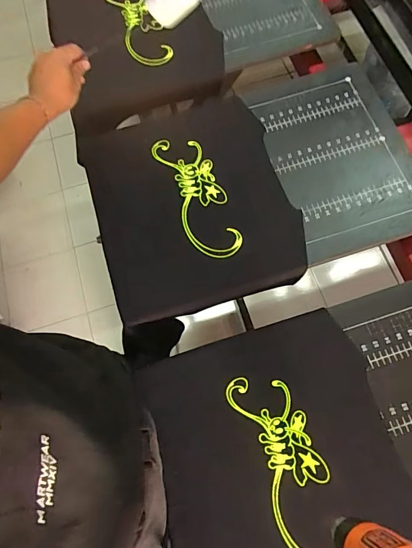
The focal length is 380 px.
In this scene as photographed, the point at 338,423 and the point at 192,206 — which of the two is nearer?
the point at 338,423

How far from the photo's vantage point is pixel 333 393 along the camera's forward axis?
1.828 ft

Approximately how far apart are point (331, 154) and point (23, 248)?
1.651m

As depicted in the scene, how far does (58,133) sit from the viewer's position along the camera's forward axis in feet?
6.523

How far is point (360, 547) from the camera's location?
371 millimetres

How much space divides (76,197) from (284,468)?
69.45 inches

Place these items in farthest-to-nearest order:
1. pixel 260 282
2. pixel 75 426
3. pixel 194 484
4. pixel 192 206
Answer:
pixel 192 206 → pixel 260 282 → pixel 194 484 → pixel 75 426

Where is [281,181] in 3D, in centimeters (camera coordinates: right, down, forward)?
(14.8, -17.8, 72.5)

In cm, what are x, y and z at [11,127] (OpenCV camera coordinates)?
(-24.7, -18.7, 50.6)

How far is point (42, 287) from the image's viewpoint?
1815 mm

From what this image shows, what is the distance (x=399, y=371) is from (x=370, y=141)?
0.442 m

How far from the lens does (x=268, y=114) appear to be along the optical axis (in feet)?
2.578

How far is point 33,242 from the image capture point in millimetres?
1926

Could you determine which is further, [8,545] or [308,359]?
[308,359]

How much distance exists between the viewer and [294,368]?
58.4 cm

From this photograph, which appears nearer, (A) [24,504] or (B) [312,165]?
(A) [24,504]

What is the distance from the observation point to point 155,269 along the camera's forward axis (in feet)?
2.271

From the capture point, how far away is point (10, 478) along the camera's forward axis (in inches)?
10.42

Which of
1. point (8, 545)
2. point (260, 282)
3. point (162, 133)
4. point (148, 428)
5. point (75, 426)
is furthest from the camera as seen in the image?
point (162, 133)

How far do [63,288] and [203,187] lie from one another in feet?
4.247

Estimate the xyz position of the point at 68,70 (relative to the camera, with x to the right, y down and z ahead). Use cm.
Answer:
(-21.8, -32.5, 62.8)

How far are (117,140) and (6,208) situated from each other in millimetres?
1449
